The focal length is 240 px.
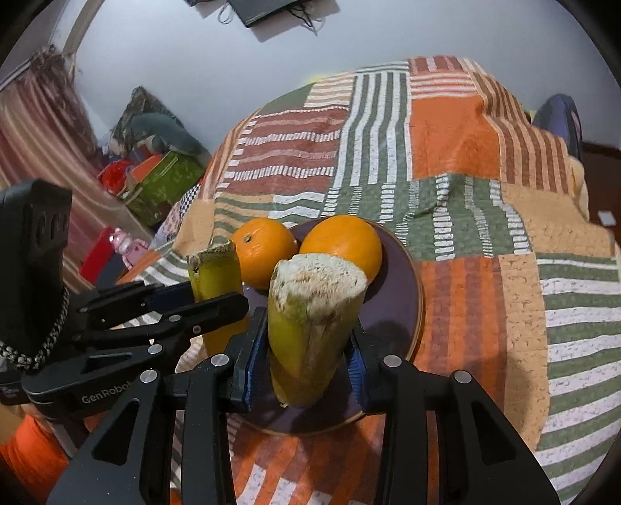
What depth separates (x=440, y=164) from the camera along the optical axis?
0.688 ft

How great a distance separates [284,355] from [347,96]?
42.2cm

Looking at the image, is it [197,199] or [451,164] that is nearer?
[451,164]

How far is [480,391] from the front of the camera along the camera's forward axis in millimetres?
51

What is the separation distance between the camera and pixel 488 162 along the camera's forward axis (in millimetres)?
187

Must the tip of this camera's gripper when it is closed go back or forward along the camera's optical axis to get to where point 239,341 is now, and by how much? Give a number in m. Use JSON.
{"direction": "back", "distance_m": 0.040}

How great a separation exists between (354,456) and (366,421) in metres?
0.03

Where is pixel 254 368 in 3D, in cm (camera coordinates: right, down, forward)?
(-1.7, 3.7, 7.4)

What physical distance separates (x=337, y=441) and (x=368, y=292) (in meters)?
0.11

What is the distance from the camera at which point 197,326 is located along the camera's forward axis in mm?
109

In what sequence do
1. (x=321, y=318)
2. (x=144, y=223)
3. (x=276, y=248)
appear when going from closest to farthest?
(x=321, y=318) < (x=276, y=248) < (x=144, y=223)

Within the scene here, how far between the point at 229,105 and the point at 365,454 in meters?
1.47

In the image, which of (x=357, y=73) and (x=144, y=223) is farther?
(x=144, y=223)

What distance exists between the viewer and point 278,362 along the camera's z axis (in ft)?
0.31

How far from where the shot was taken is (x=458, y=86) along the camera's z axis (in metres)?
0.25

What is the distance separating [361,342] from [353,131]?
30.6 cm

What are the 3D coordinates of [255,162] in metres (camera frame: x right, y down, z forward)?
(-0.076, -0.151, 0.358)

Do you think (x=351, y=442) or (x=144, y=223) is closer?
(x=351, y=442)

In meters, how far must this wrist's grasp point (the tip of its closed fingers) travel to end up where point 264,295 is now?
0.10

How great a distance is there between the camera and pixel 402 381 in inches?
2.44

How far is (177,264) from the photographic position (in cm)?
36.1

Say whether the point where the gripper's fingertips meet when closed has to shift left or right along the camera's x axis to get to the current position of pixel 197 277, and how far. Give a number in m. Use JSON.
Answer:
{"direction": "left", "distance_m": 0.065}

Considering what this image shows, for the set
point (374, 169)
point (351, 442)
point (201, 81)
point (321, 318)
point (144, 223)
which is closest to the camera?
point (321, 318)

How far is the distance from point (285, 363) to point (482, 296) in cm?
13.6

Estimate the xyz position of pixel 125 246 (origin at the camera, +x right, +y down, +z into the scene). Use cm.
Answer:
(-71.9, -4.4, 77.5)

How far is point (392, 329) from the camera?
0.14 metres

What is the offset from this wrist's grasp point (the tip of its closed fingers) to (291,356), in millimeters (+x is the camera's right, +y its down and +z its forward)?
(-6, 1, -43)
